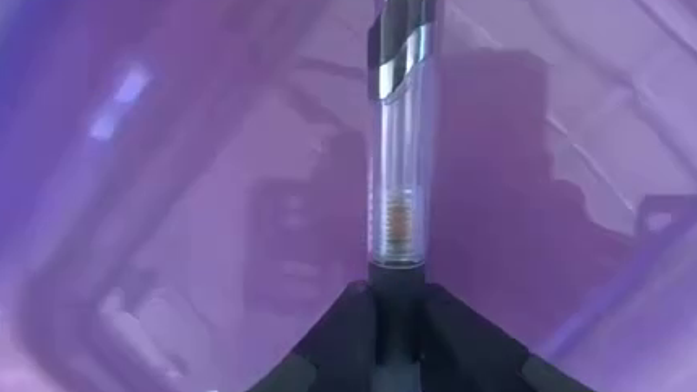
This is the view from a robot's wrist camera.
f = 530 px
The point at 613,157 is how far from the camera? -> 100mm
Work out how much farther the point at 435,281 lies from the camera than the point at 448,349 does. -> 34mm
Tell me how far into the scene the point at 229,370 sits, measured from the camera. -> 120mm
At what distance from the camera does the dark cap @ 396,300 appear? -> 94mm
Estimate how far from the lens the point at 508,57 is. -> 101mm
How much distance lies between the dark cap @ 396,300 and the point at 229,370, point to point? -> 49mm
